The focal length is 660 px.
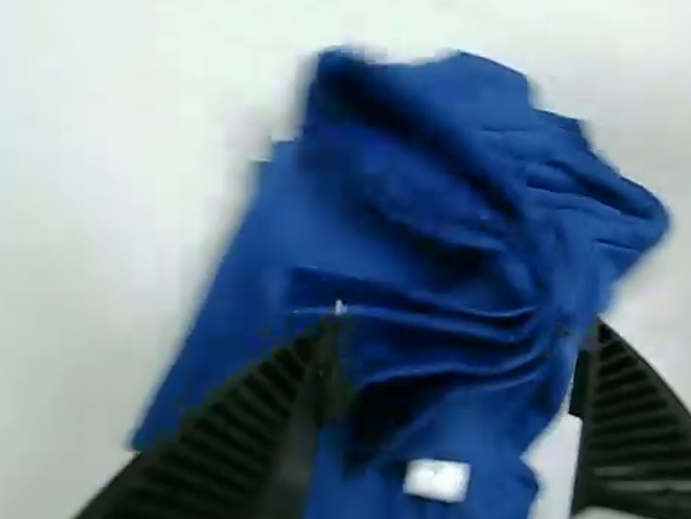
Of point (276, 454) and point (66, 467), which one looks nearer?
point (276, 454)

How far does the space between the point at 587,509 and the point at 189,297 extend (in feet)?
0.489

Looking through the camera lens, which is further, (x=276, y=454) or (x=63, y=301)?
(x=63, y=301)

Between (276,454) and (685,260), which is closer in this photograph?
(276,454)

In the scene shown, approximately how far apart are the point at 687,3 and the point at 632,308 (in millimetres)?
84

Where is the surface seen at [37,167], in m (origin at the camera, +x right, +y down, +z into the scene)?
(-0.091, -0.027, 0.200)

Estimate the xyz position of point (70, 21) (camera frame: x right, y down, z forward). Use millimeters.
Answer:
(-76, -66, 184)

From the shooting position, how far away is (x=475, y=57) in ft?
0.569

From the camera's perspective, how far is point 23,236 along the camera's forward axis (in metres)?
0.208

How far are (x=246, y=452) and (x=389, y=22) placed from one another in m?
0.122

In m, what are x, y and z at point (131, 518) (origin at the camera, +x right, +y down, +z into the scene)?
(-0.026, 0.031, 0.083)

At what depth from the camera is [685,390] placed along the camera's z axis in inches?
7.74

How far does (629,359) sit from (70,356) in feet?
0.584

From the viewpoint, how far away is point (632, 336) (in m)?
0.193

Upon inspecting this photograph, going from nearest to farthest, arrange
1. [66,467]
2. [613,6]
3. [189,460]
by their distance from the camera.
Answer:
[189,460]
[613,6]
[66,467]

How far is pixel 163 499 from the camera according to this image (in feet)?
0.282

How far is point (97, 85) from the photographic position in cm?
18.9

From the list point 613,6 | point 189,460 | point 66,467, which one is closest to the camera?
point 189,460

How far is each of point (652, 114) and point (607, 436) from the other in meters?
0.111

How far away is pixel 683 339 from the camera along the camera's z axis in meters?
0.192

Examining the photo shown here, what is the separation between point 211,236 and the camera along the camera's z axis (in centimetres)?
19.9

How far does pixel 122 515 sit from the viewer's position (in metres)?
0.083
